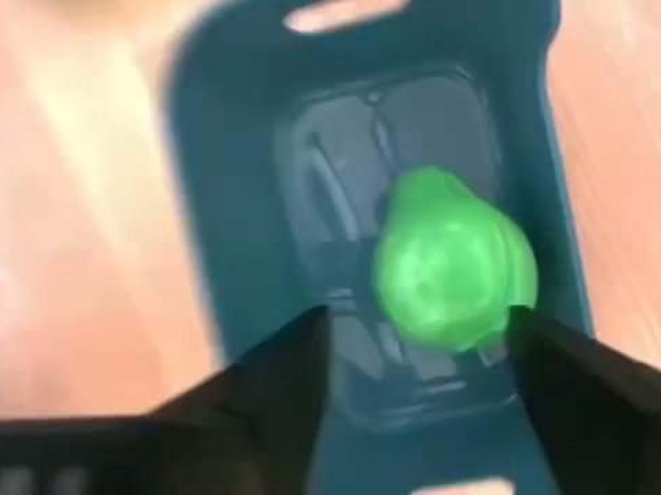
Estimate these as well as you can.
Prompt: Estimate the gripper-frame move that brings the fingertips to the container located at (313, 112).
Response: left: 0.035 m, up: 0.048 m, forward: 0.073 m

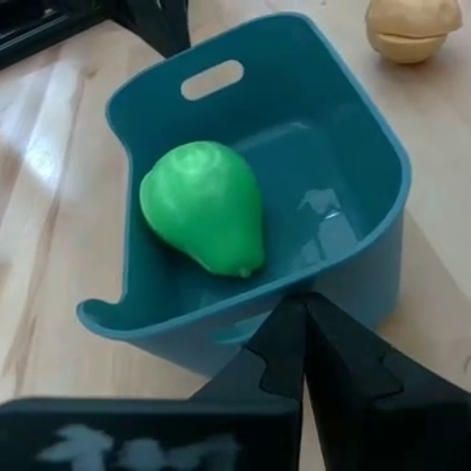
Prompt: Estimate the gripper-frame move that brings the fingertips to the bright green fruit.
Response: left: 0.033 m, up: 0.013 m, forward: 0.065 m

